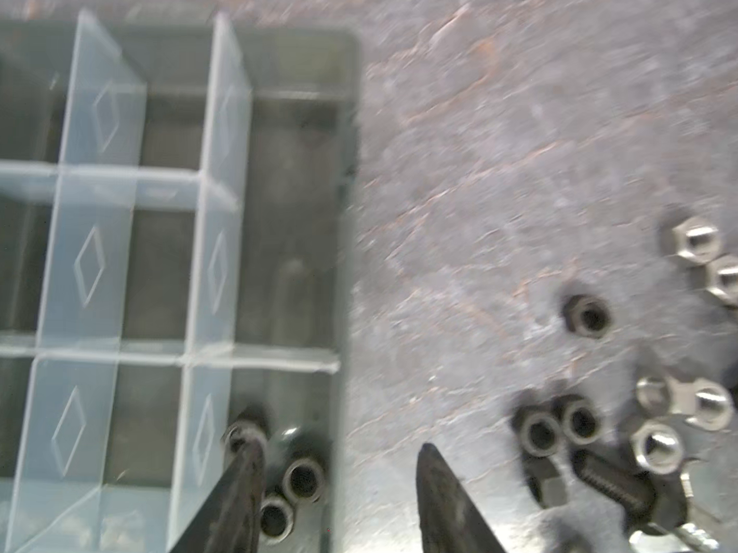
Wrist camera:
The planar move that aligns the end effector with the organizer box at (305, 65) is 17 mm to the left and 91 mm up.
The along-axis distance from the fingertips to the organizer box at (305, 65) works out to 146 mm.
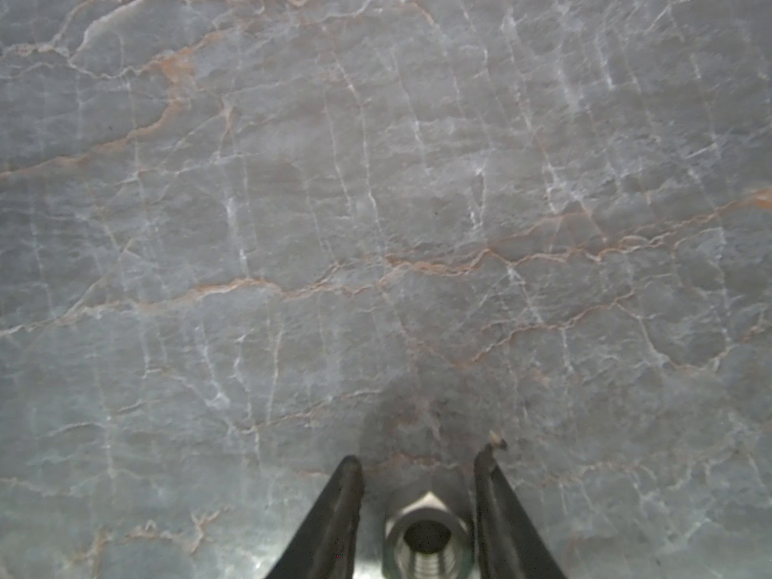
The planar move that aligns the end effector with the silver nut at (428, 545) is 4 mm to the right and 15 mm down.
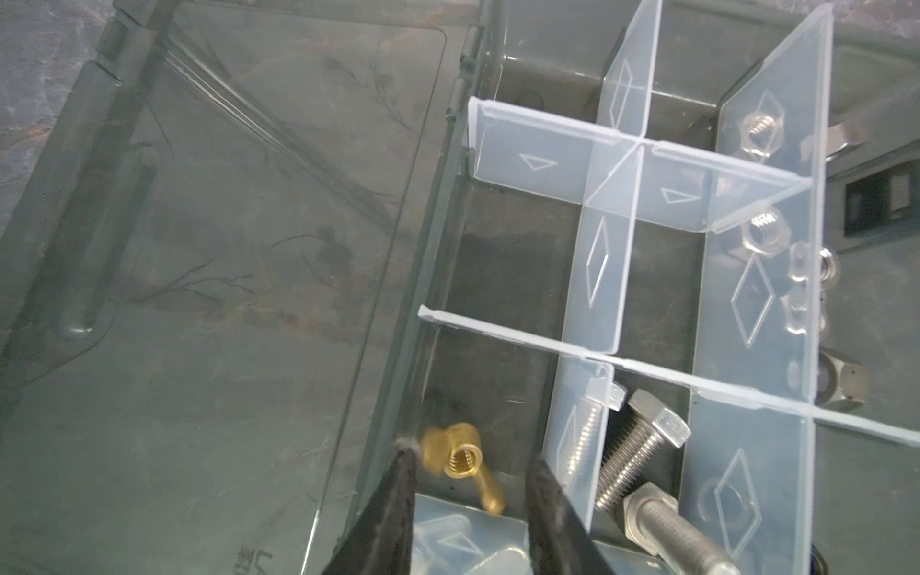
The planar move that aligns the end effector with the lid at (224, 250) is 120 mm to the left and 30 mm up.
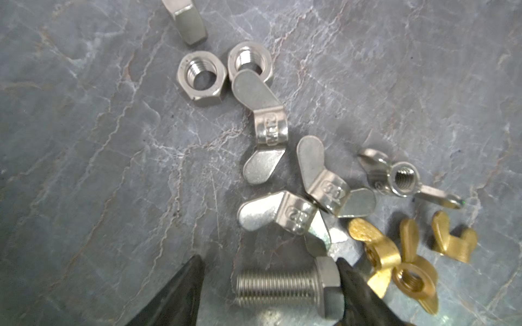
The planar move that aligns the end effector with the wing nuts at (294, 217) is 13 mm to the right and 28 mm up.
